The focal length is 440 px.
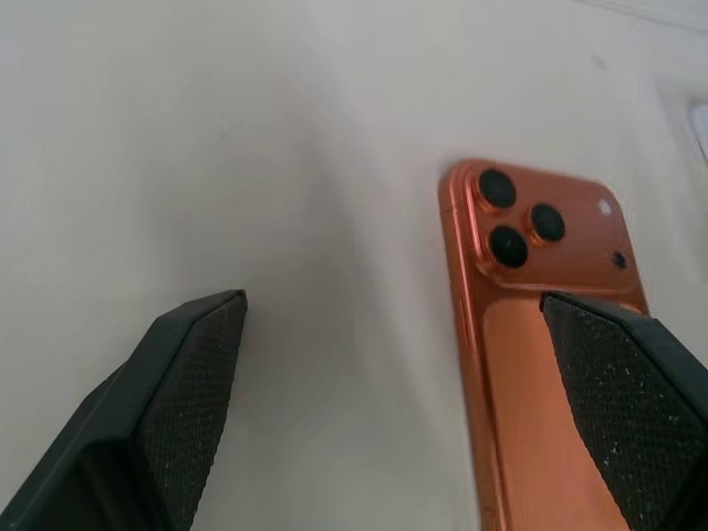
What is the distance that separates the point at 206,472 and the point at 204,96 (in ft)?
0.292

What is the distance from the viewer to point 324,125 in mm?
125

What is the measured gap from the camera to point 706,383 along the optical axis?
0.061 m

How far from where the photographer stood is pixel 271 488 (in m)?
0.088

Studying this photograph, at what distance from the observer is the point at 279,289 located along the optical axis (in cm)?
10.6

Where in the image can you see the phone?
(531, 288)

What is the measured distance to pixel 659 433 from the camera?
0.205 feet

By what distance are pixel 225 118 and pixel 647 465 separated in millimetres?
114

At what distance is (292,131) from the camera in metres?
0.120

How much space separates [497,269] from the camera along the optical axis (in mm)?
126

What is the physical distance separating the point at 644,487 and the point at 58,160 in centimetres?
12.7

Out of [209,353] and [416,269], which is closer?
[209,353]

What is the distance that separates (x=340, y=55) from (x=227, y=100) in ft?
0.135

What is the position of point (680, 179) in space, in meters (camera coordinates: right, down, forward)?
(0.152, -0.041, 0.200)

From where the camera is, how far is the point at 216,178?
0.352 ft

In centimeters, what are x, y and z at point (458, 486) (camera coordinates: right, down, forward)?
(2.7, 5.6, 11.1)
